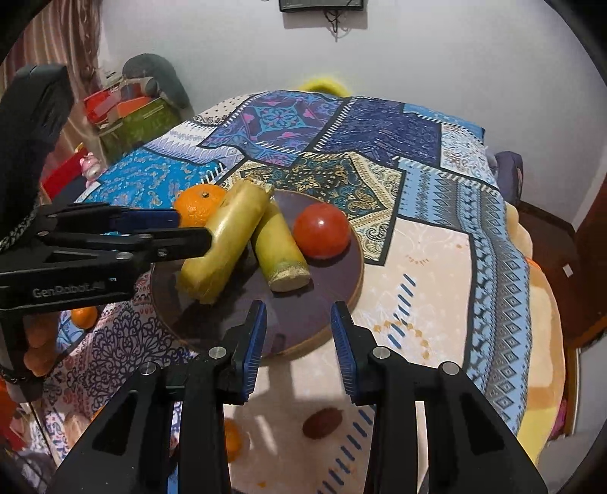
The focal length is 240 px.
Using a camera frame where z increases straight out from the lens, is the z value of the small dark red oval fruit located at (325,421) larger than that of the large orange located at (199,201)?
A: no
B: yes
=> A
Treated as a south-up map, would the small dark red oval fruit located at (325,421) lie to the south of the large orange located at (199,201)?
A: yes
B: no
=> B
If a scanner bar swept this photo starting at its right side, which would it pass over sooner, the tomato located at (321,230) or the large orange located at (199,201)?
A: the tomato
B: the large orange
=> A
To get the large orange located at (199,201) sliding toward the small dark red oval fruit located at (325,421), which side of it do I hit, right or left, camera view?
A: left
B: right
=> A
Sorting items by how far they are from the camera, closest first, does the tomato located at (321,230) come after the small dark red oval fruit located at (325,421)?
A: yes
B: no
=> A
